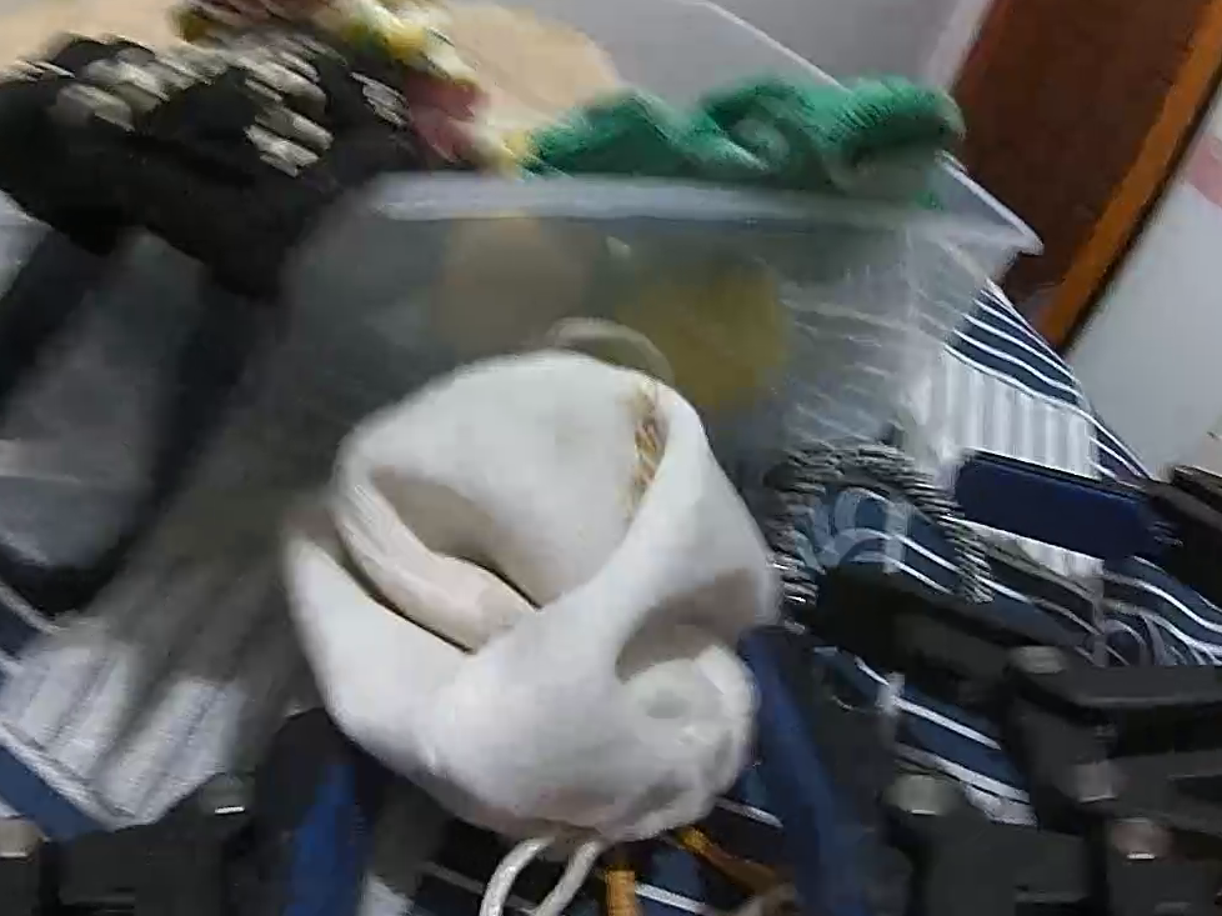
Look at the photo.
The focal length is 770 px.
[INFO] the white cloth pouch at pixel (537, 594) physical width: 63 mm
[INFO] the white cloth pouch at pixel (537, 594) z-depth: 94 mm
